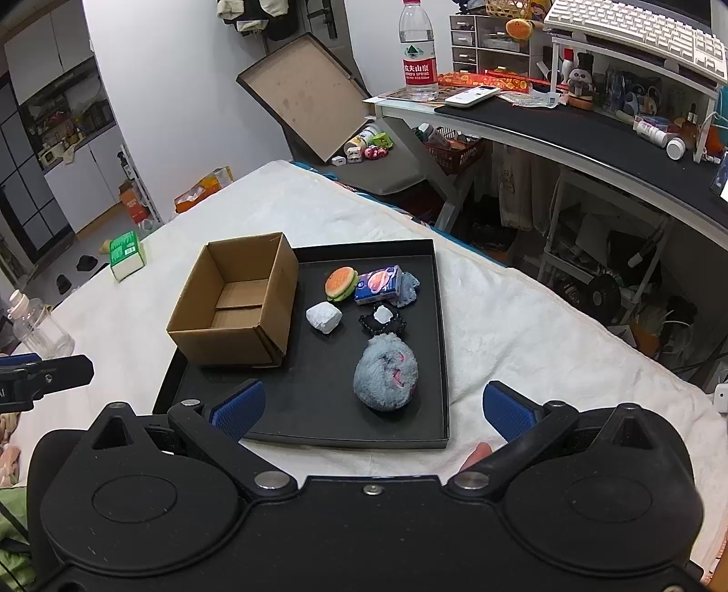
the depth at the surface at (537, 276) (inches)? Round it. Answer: 36 inches
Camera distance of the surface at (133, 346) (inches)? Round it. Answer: 21 inches
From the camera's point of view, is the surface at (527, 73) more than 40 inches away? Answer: No
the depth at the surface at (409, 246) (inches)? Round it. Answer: 23 inches
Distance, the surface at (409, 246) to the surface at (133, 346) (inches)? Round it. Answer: 22 inches
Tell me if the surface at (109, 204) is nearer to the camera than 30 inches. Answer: No
